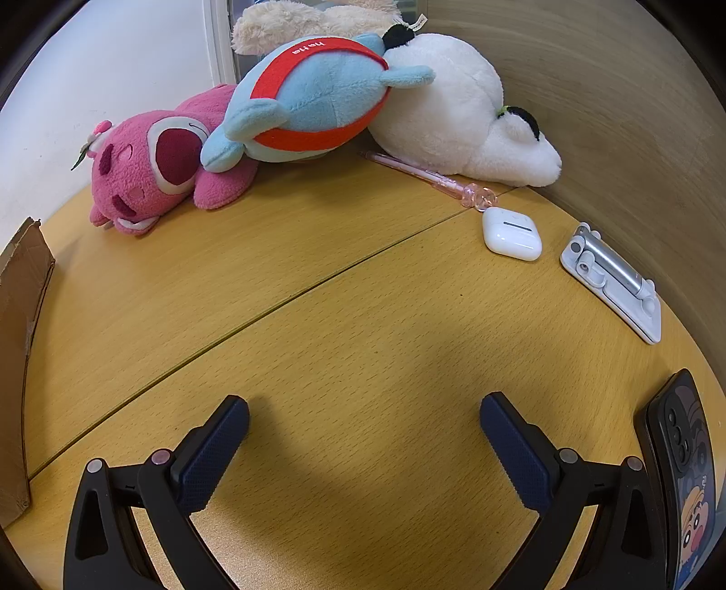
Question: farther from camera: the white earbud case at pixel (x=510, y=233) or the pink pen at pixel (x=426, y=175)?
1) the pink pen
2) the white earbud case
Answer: 1)

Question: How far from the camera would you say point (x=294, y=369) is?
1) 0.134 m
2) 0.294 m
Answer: 1)

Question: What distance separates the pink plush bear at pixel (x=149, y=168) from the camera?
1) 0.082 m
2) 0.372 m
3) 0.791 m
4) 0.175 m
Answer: 4)

